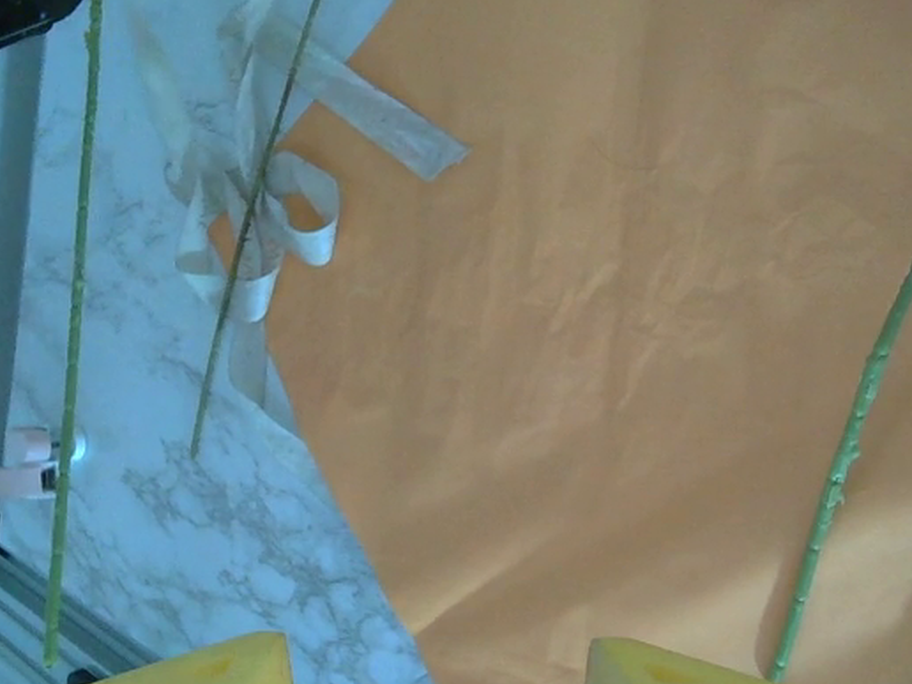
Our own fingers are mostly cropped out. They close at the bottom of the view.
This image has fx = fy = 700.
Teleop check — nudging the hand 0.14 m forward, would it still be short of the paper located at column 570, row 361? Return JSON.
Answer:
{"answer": true}
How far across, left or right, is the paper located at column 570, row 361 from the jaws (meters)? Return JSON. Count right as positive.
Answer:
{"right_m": 0.058}
